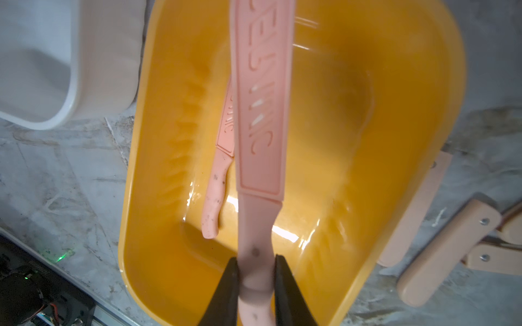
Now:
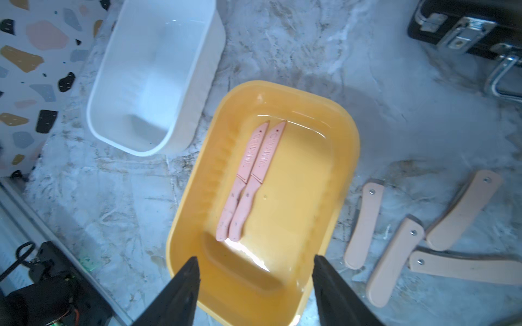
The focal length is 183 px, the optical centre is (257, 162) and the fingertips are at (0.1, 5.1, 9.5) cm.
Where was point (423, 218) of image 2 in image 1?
[501, 198]
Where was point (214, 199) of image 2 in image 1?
[189, 180]
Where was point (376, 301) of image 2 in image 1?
[410, 301]
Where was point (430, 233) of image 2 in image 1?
[510, 221]
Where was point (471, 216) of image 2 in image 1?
out of view
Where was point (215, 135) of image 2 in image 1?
[161, 82]
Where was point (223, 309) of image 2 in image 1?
out of view
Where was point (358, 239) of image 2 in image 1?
[402, 231]
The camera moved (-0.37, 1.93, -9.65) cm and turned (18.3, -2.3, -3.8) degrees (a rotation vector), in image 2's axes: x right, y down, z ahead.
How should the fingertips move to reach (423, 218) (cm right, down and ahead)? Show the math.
Same point in image 1: (501, 198)
Lens distortion: small
With the camera's turn undone = (501, 198) rotated by (-18.3, 2.3, 3.8) degrees = (557, 291)
Parallax in x = 557 − 423 = 134 px
Pixels from centre = 557 − 257 = 300 px
Depth = (focal length × move right − pixels from centre × move ahead) / parallax = (183 × (-0.37) − 300 × (-9.65)) / 134 = (-67.71 − (-2895)) / 134 = 2827.29 / 134 = 21.1 cm
Right of the camera ≈ 19.3 cm
Down from the camera ≈ 6.1 cm
Offset = (right, down, depth) − fingertips = (19.3, 6.1, 21.1) − (0.1, 5.1, 9.5) = (19.2, 1.0, 11.6) cm
Would closing now pinch that exact spot? no
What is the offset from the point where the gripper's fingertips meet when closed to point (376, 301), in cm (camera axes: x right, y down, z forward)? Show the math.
Same point in image 1: (410, 301)
Lens distortion: small
With the camera's turn undone = (410, 301) rotated by (-18.3, 2.3, 3.8) degrees = (478, 458)
Parallax in y = 458 − 301 = 157 px
Pixels from centre = 458 − 162 = 296 px
Depth = (focal length × move down − pixels from centre × move ahead) / parallax = (183 × 1.93 − 296 × (-9.65)) / 157 = (353.19 − (-2856.4)) / 157 = 3209.59 / 157 = 20.4 cm
Right of the camera ≈ 13.3 cm
Down from the camera ≈ 14.5 cm
Offset = (right, down, depth) − fingertips = (13.3, 14.5, 20.4) − (0.1, 5.1, 9.5) = (13.2, 9.4, 10.9) cm
Would closing now pinch that exact spot? no
